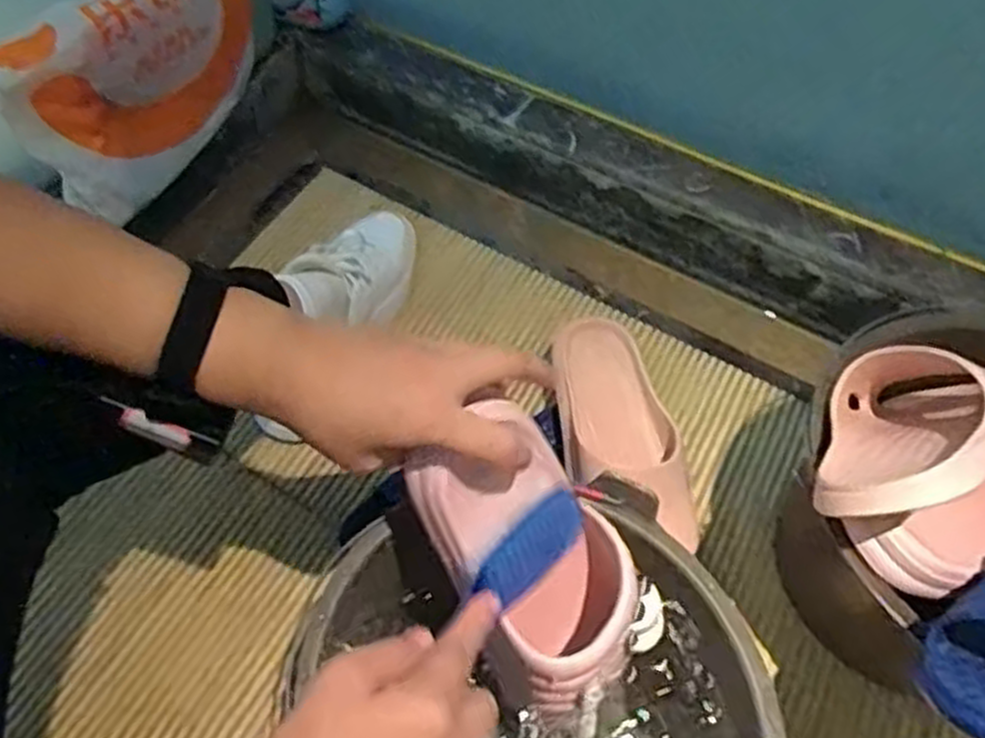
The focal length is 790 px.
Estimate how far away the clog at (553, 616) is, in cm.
47.1
